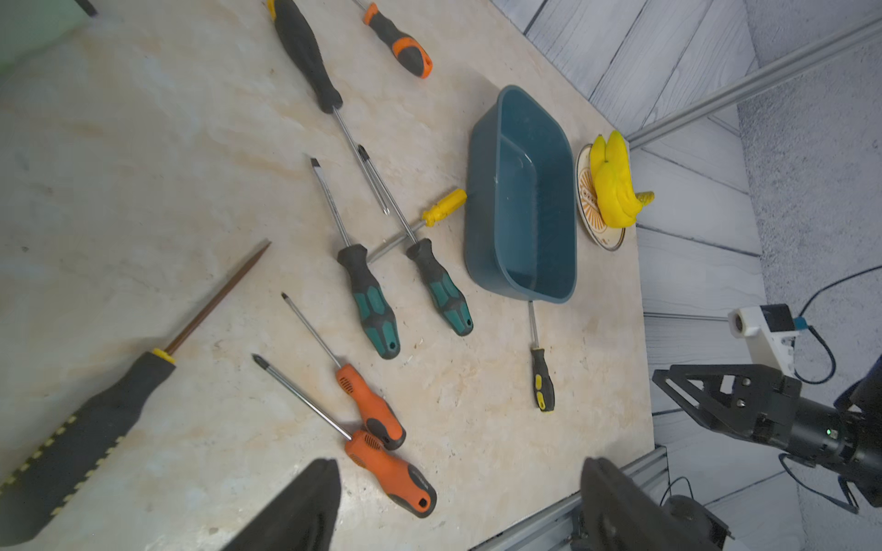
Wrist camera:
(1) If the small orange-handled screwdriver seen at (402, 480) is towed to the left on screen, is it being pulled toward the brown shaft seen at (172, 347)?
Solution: yes
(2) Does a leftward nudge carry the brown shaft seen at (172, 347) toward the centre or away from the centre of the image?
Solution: away from the centre
